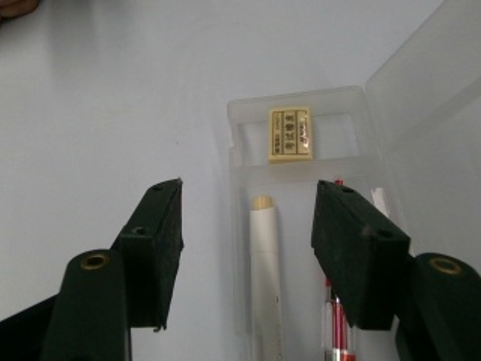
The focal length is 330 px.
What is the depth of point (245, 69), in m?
0.21
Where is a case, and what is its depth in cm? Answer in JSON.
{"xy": [239, 161], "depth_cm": 18.4}
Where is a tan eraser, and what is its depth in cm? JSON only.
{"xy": [289, 134], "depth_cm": 17.1}
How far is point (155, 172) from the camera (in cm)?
19.2
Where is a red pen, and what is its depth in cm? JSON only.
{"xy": [335, 322], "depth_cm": 13.3}
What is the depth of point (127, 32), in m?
0.25
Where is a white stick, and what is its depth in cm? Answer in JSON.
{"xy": [266, 271], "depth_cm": 14.8}
